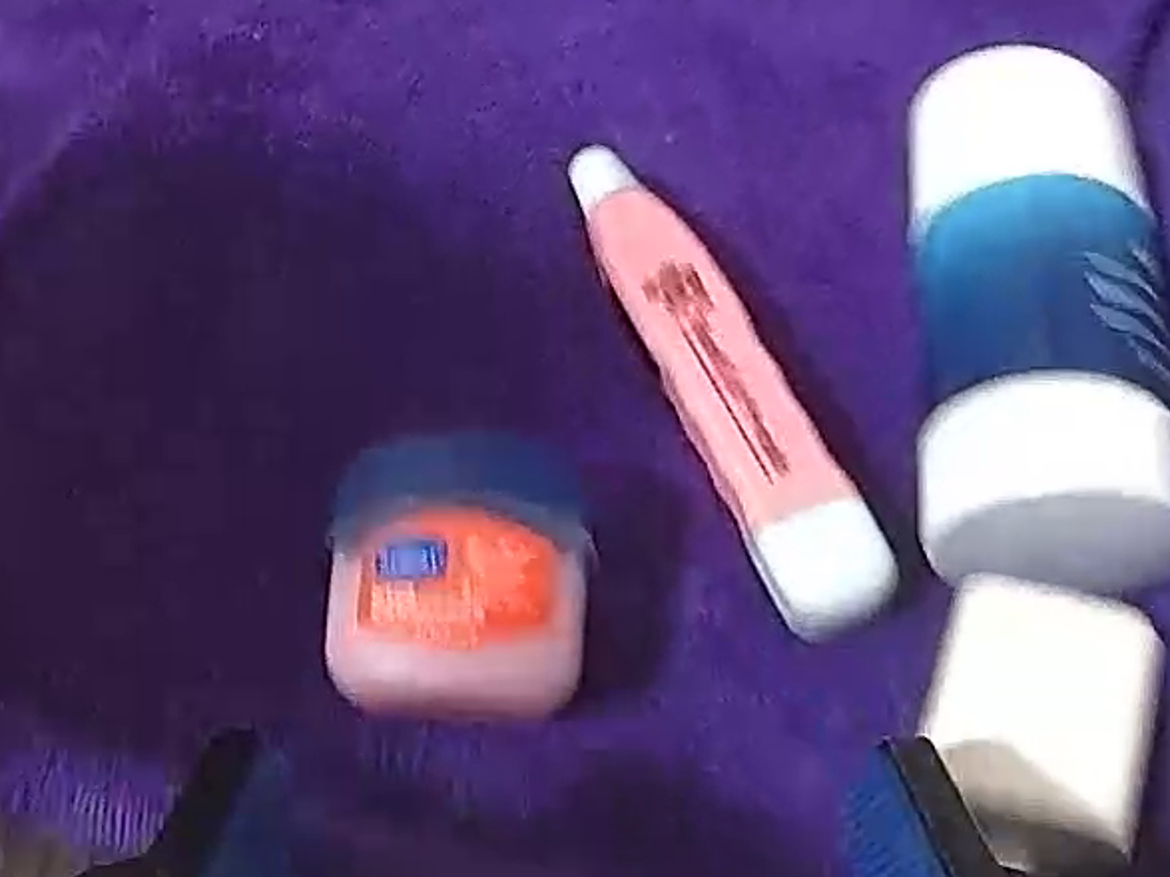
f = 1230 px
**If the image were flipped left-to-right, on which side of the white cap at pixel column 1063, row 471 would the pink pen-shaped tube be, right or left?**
right

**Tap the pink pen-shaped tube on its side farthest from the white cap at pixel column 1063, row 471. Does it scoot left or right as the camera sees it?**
right

